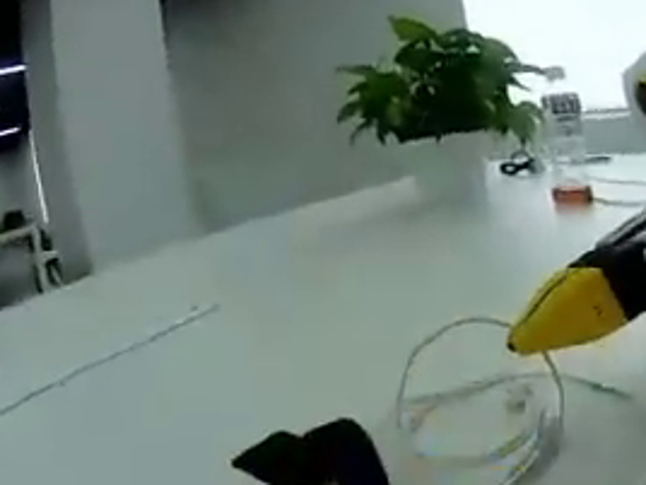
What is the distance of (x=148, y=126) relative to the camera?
258.2cm

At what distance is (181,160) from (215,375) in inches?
100.88

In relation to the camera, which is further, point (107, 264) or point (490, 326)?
point (107, 264)

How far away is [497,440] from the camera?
7.52 inches

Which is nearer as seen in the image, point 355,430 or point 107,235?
point 355,430

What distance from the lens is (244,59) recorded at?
119.10 inches

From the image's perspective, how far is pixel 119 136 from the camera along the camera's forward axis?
248.0cm

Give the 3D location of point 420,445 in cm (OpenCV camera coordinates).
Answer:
(4.0, 8.5, 19.9)

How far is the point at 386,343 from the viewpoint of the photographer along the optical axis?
0.317 metres

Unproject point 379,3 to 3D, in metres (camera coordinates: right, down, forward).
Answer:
(0.252, -1.220, 2.371)

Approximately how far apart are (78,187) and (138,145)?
39.3 cm

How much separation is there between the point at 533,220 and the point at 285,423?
1.598 ft

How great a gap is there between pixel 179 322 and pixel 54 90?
93.61 inches

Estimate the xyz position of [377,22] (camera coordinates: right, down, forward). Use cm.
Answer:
(24.5, -112.3, 240.8)

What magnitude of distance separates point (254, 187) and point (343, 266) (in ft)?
8.849

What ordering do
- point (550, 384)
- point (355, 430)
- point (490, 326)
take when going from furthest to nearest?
point (490, 326), point (550, 384), point (355, 430)

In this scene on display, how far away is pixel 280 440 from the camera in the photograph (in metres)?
0.224

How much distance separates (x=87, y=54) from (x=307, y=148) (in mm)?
1352

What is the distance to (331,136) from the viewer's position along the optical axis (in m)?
2.751

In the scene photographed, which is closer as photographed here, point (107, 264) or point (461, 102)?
point (461, 102)

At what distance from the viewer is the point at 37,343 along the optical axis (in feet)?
1.636

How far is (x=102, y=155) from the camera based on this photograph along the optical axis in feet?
7.959

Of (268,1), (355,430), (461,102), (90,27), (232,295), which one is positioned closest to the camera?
(355,430)
